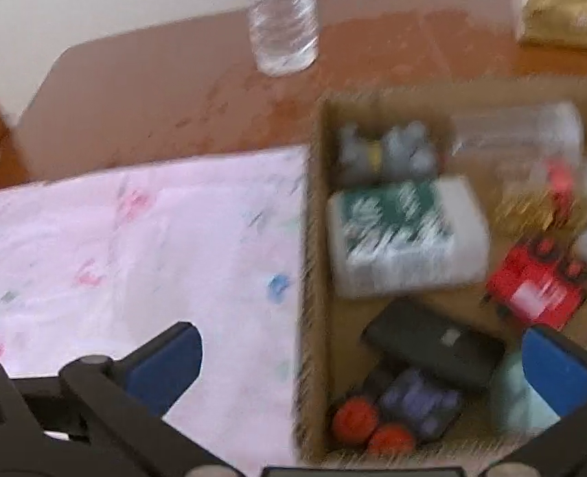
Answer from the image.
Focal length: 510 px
Query: Is point (102, 134) at less than 11 in from the camera? Return a boolean.
Result: False
Query: Depth-wise, which is further back, point (31, 426) or the black case seen at (432, 350)? Reply in plain English.
Result: The black case seen at (432, 350) is the farther one.
Query: Compare point (256, 414) with point (77, 7): which one is closer to the camera? Reply in plain English.
Result: Point (256, 414) is nearer.
Query: Tell me whether point (82, 12) is closer to the camera than point (553, 155). Return a boolean.
Result: False
Query: distance camera point (182, 29)
Reply in plain English.
Result: Looks like 23.4 in.
Query: Can you estimate how far the black case seen at (432, 350) is from point (182, 29)? Reply in plain English.
Result: It comes to 20.4 in.
